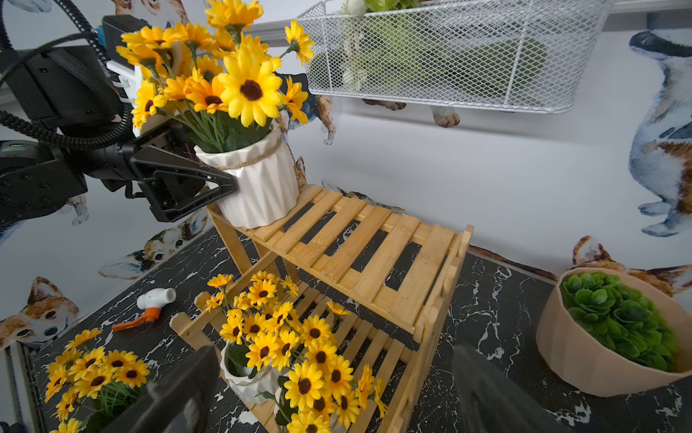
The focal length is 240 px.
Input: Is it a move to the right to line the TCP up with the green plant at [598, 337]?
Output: yep
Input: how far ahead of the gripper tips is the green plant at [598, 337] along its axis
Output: about 14.9 centimetres
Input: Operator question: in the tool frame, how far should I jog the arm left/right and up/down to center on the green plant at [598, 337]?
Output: 32.7 centimetres right, 17.0 centimetres down
